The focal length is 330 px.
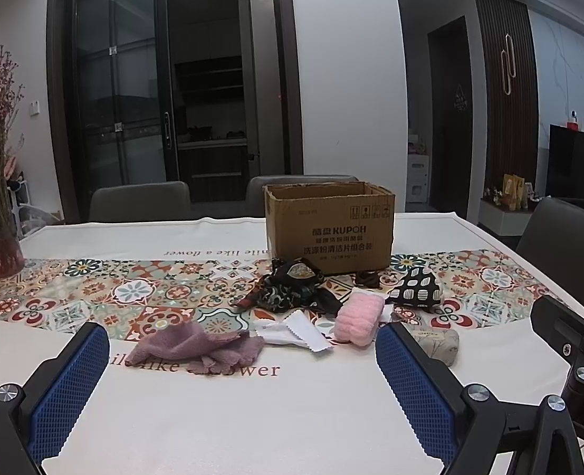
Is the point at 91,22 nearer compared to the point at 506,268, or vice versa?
the point at 506,268

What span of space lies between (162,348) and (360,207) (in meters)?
0.402

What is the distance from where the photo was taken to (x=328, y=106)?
1.600m

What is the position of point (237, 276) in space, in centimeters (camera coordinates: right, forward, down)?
(-10.4, 61.8, 7.6)

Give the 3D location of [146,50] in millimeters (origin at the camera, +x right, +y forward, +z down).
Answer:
(-819, 1539, -1113)

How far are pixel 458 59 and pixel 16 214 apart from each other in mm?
4048

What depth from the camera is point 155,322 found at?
18.38 inches

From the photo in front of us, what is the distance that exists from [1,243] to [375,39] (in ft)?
6.004

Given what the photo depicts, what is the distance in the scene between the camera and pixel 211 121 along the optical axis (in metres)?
3.753

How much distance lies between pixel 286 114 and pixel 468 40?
220.1cm

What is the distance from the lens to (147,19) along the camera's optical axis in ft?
4.804

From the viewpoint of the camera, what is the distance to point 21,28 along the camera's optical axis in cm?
126.8

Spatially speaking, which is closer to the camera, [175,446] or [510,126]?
[175,446]

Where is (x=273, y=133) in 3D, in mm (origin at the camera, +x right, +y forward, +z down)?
(-100, 1823, -606)

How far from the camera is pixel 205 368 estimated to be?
1.219ft

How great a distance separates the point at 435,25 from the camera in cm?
283.7

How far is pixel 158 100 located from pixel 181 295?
155.1 centimetres

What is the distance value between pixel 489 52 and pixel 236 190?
3.074m

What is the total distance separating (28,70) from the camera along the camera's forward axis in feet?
4.569

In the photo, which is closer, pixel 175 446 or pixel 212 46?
pixel 175 446

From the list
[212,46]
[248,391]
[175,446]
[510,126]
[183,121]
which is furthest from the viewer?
[183,121]

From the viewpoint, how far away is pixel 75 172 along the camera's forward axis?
177.1 centimetres

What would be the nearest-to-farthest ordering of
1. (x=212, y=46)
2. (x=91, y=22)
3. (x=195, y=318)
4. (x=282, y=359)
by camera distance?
1. (x=282, y=359)
2. (x=195, y=318)
3. (x=91, y=22)
4. (x=212, y=46)
